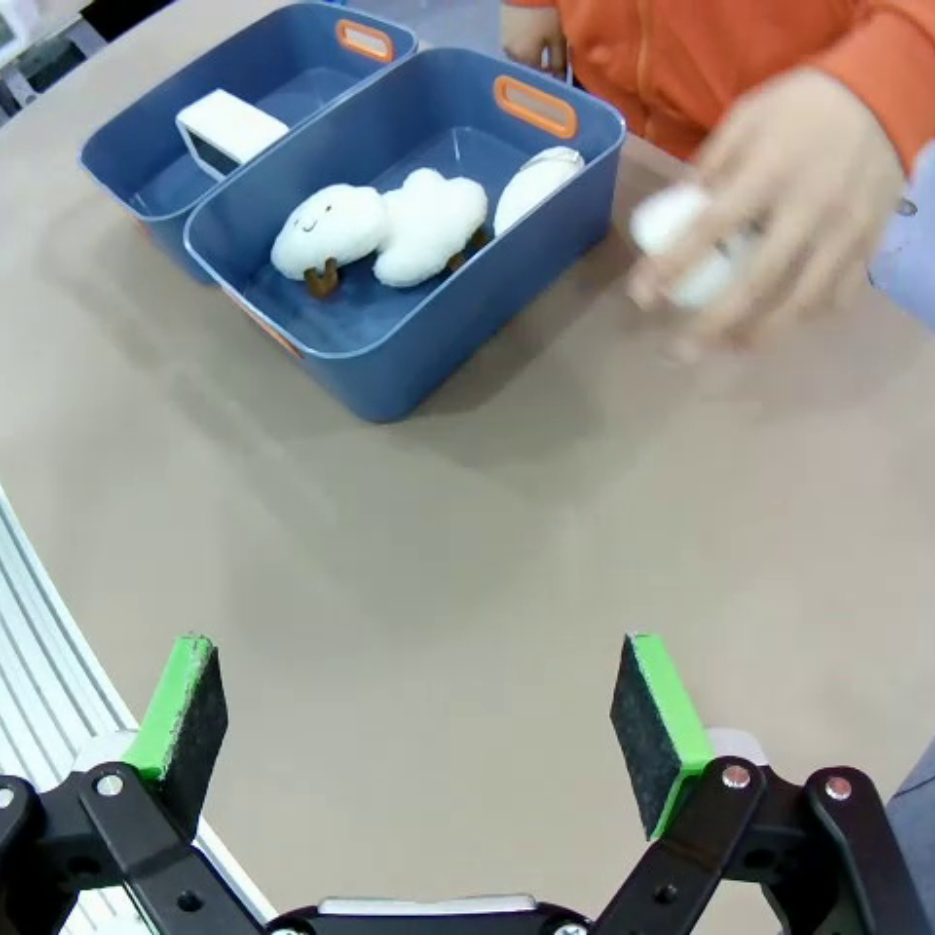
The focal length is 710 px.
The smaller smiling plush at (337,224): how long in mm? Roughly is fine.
89 mm.

